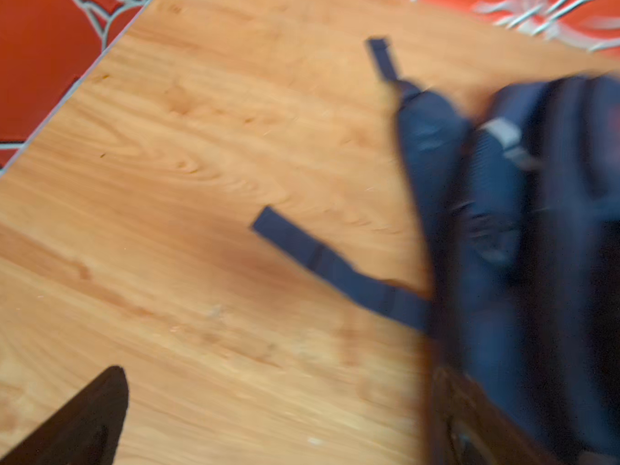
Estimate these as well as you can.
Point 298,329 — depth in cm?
23.8
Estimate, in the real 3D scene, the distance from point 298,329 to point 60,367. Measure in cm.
16.9
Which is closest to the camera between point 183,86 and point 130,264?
point 130,264
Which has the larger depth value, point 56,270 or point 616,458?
point 56,270
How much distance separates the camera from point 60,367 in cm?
20.2
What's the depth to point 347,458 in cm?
21.5
